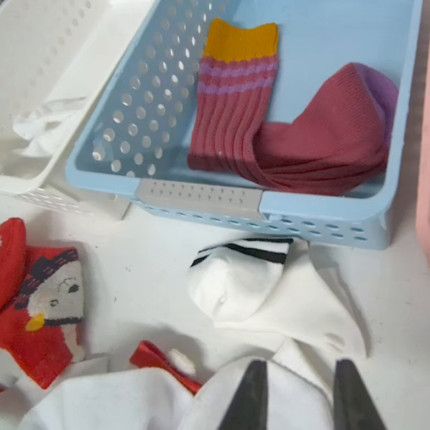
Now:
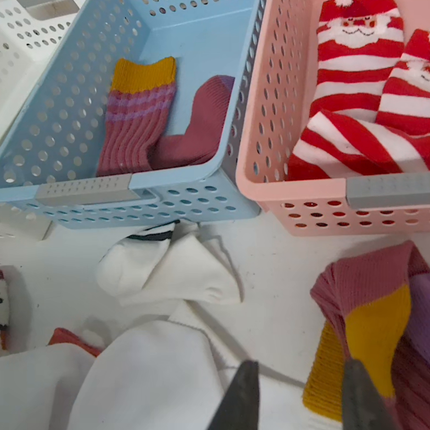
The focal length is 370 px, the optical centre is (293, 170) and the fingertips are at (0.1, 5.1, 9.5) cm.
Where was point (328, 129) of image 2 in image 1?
out of view
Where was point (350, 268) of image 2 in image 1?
out of view
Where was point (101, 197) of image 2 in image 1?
[218, 210]
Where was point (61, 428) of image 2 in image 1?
out of view
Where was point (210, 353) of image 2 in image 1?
[330, 422]
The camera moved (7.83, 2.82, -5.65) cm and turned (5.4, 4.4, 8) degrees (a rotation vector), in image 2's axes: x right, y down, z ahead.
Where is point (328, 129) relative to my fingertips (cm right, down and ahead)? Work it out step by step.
Same point in image 1: out of view, so can't triangulate
Depth by eye: about 25.3 cm
Right of the camera: about 2.4 cm
Down from the camera: about -2.6 cm
From the fingertips = (right, down, depth) - fingertips = (2.4, -2.6, 25.3) - (0.1, 5.1, 9.5) = (2.3, -7.7, 15.8) cm
Is that point where the fingertips would close? no
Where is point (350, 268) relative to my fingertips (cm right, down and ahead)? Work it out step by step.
Same point in image 1: out of view, so can't triangulate
Depth by eye: about 21.8 cm
Right of the camera: about 3.4 cm
Down from the camera: about 5.4 cm
From the fingertips = (right, down, depth) - fingertips = (3.4, 5.4, 21.8) - (0.1, 5.1, 9.5) = (3.3, 0.3, 12.3) cm
Is that point where the fingertips would close? no
